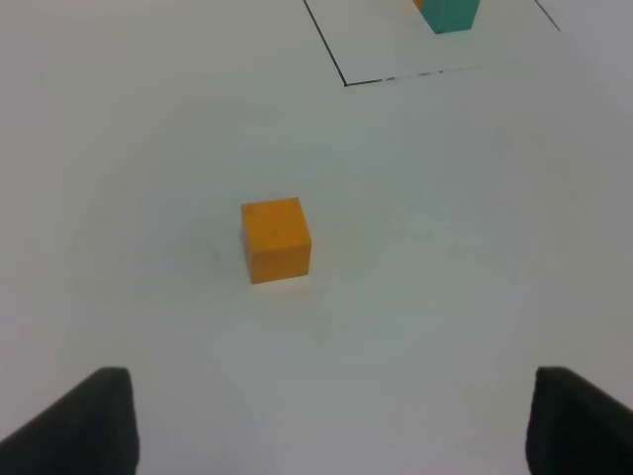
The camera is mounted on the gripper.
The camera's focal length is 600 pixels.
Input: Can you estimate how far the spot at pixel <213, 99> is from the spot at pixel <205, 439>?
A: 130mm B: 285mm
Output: B
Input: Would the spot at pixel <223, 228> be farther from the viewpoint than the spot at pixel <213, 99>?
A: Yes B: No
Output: B
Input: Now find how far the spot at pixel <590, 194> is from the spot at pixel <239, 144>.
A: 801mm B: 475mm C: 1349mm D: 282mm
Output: D
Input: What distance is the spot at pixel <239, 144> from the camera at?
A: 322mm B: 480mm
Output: B
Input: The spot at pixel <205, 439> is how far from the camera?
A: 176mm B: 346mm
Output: B
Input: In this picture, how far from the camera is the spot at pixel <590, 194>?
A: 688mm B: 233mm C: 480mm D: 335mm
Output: C
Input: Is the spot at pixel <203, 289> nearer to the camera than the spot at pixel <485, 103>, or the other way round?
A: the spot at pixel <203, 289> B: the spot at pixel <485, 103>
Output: A
